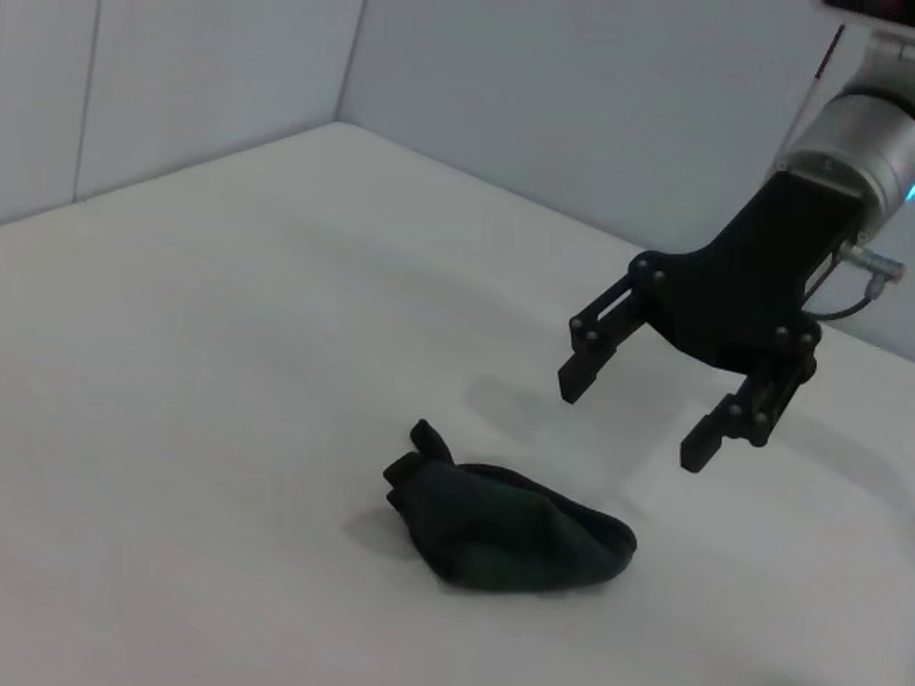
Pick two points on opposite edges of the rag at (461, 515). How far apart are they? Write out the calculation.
Actual size: about 11.7 cm
Opposite edges: (383, 475), (596, 584)
Apparent size = sqrt((596 - 383)^2 + (584 - 475)^2) = 239 px
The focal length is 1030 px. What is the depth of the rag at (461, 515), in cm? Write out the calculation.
Depth = focal length * actual size / apparent size = 1030 * 11.7 / 239 = 50.4 cm
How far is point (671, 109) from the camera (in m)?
0.902
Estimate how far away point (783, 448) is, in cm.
70.8
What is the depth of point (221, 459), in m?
0.514
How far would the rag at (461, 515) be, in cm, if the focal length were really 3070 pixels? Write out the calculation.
Depth = focal length * actual size / apparent size = 3070 * 11.7 / 239 = 150.3 cm
